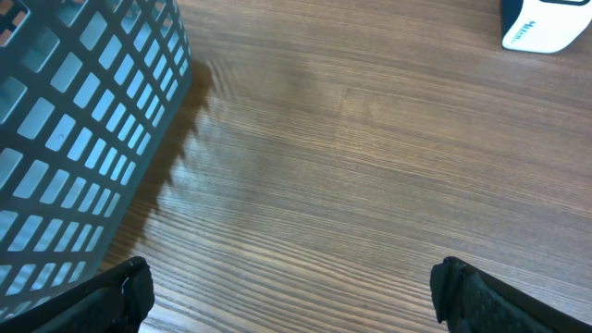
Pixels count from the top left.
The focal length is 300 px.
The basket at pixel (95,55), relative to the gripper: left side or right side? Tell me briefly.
Left, no doubt.
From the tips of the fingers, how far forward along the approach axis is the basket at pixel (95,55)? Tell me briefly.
About 16.2cm, forward only.
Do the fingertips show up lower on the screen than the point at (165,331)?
No.
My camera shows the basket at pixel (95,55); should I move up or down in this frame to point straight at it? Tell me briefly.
Go up.
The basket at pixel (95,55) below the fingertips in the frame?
No.
